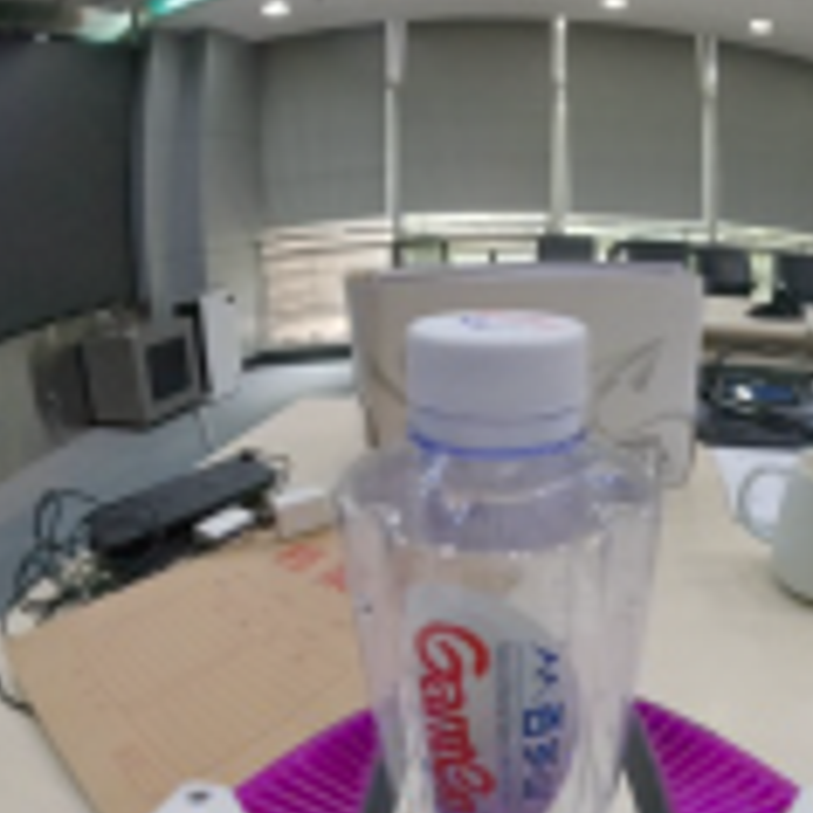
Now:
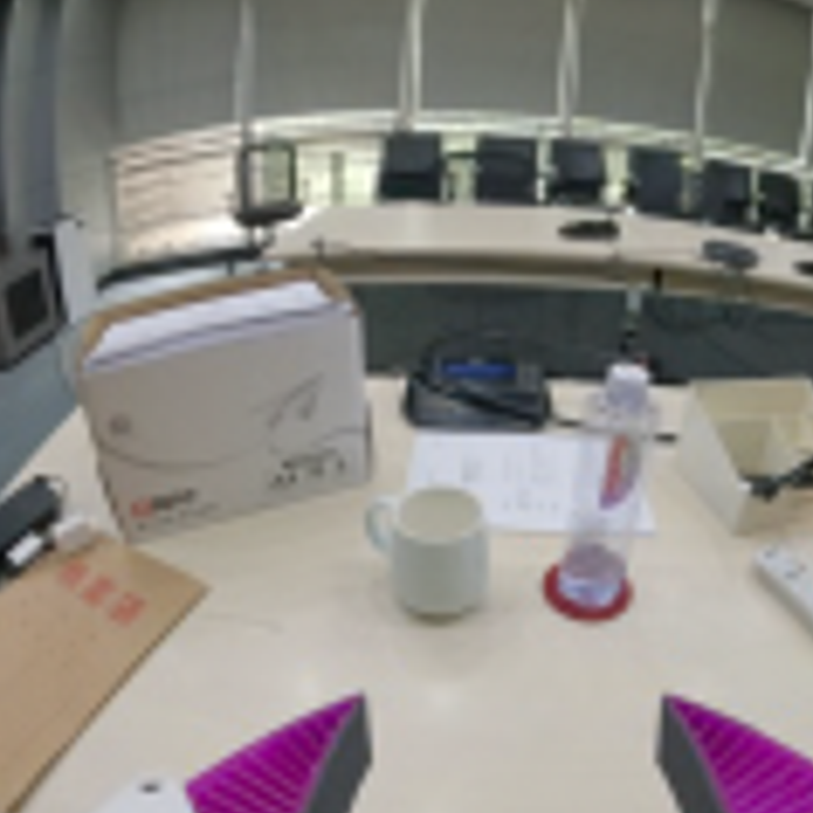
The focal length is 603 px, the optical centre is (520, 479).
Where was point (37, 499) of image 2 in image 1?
[244, 473]
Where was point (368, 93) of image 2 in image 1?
[518, 193]
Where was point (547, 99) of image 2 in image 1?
[692, 203]
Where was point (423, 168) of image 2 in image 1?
hidden
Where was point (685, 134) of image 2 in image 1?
out of view
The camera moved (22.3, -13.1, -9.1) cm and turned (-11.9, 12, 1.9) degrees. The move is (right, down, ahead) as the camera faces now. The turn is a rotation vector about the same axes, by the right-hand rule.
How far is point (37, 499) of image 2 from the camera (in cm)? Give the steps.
Match in image 1: (244, 473)
Lens distortion: too large to triangulate
Depth ≈ 57.3 cm
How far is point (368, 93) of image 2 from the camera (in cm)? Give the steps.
Match in image 1: (518, 193)
Lens distortion: too large to triangulate
Depth ≈ 414.0 cm
